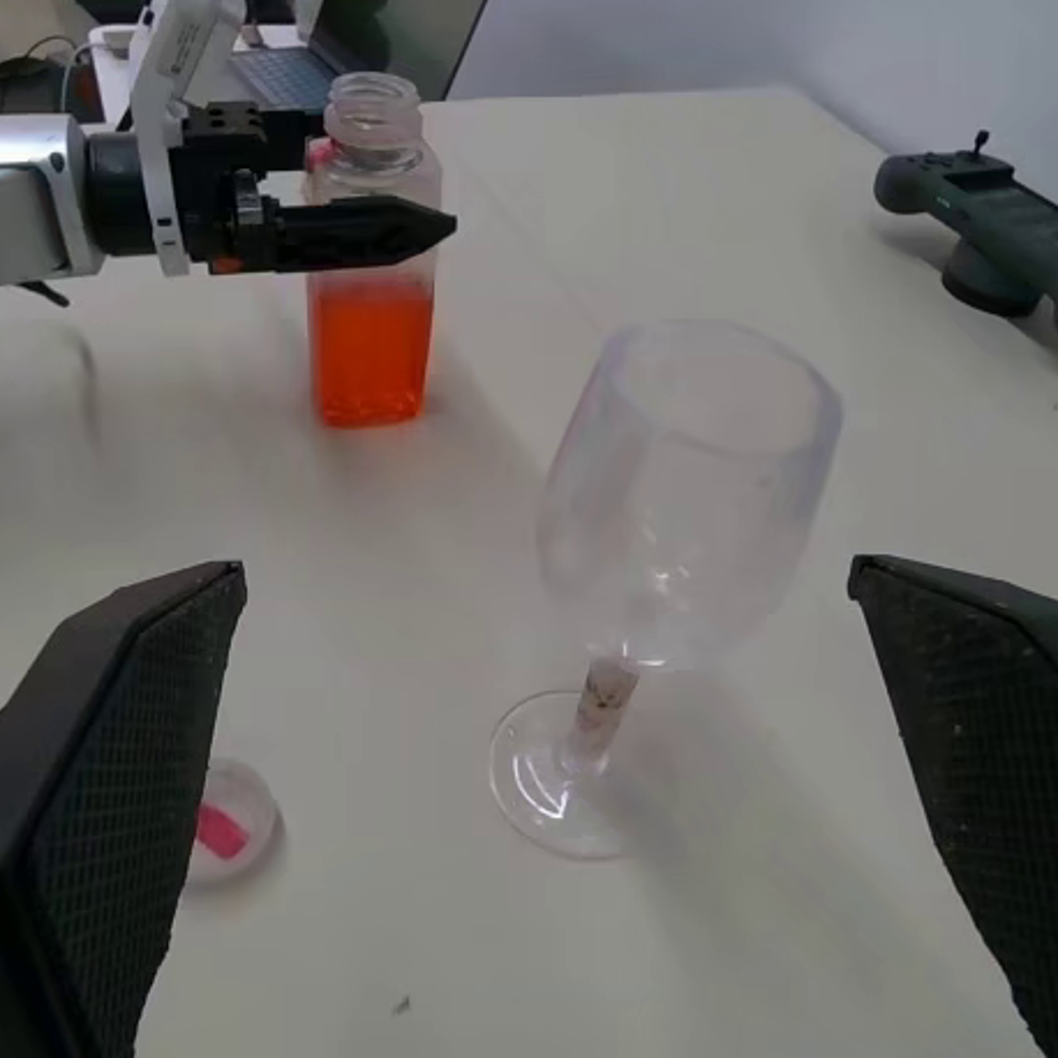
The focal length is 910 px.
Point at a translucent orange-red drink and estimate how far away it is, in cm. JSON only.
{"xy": [370, 324], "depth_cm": 40.4}
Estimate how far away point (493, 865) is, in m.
0.295
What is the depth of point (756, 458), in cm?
19.6
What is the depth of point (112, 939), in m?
0.067
